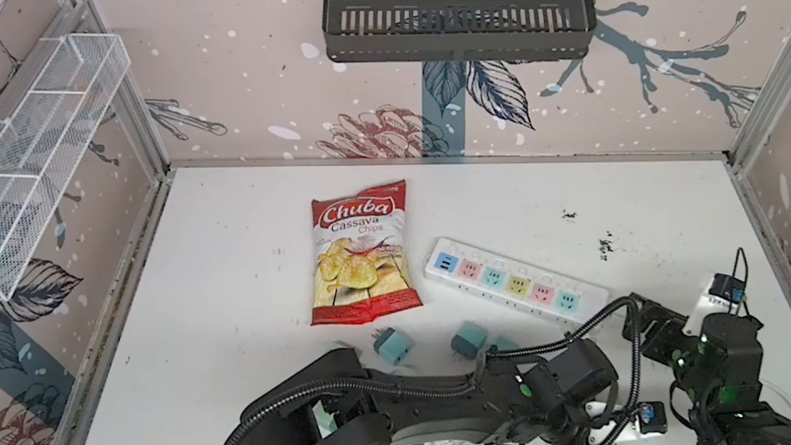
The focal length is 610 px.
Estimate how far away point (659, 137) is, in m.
1.23
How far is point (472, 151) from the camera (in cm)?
126.5
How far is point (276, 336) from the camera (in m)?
0.99
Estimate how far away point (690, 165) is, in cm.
124.1
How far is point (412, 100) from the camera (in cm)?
117.5
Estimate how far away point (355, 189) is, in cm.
118.4
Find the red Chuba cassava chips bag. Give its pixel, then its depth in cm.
(362, 268), 100.9 cm
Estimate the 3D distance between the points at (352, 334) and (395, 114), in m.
0.46
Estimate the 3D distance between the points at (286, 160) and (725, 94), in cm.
87.8
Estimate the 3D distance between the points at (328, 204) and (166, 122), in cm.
37.7
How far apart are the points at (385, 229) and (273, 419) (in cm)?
57.1
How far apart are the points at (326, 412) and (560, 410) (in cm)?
30.3
